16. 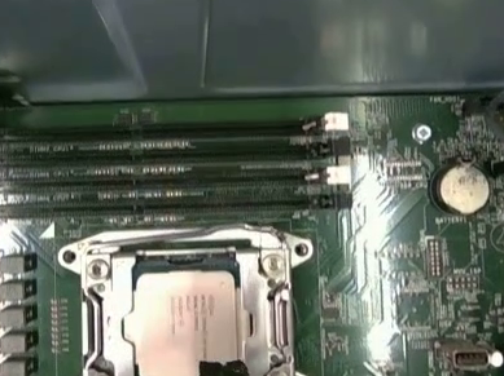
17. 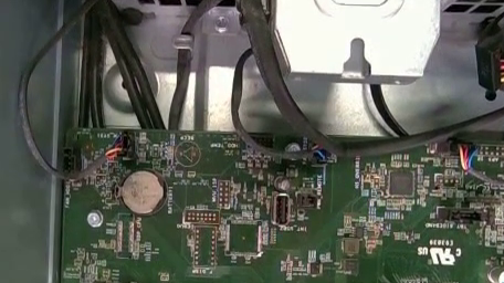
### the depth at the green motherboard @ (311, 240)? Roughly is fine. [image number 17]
It's about 8 in away.

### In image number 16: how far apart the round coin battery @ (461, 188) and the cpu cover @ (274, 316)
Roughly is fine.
Around 4 in.

